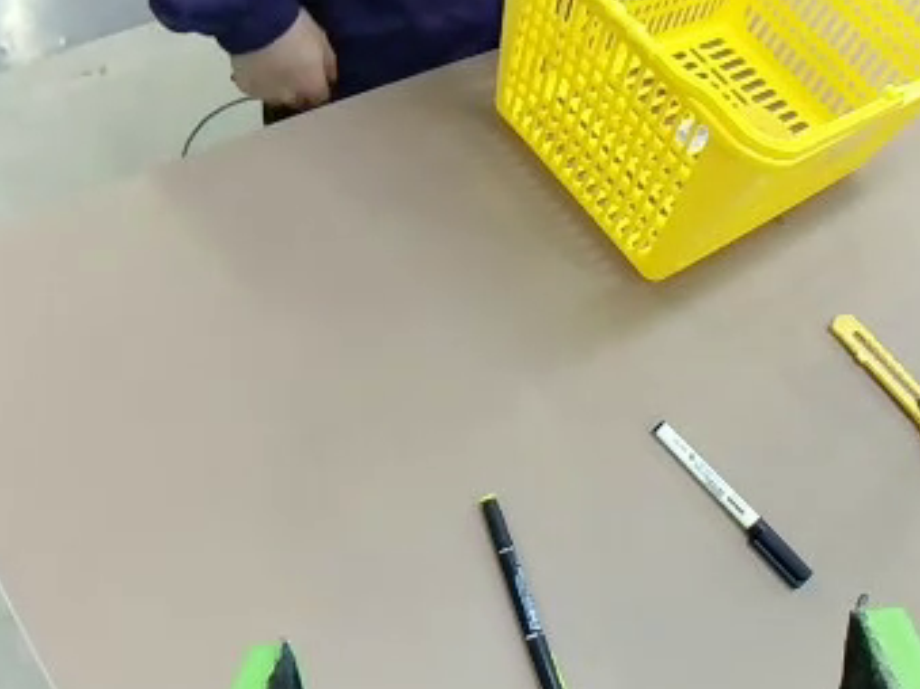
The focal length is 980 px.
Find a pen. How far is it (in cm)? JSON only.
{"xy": [758, 527], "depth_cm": 59.8}
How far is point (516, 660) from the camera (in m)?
0.525
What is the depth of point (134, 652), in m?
0.471
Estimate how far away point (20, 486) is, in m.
0.498
